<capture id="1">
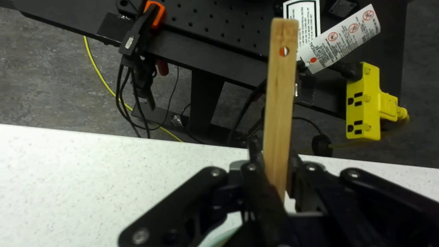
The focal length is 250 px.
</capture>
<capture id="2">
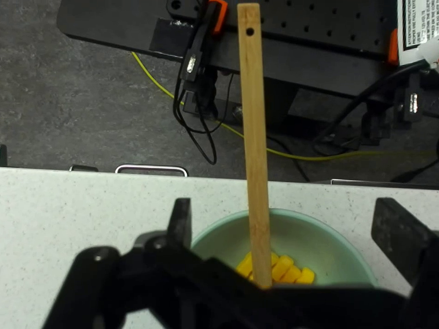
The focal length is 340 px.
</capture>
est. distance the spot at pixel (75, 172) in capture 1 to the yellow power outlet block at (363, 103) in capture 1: 366 mm
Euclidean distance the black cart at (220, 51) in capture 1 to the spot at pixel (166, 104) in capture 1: 796 mm
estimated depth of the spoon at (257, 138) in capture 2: 217 mm
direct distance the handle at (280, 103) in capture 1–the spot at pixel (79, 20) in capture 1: 356 mm
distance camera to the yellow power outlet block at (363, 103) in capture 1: 336 mm
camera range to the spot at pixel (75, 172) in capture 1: 280 mm
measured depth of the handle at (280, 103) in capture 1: 132 mm
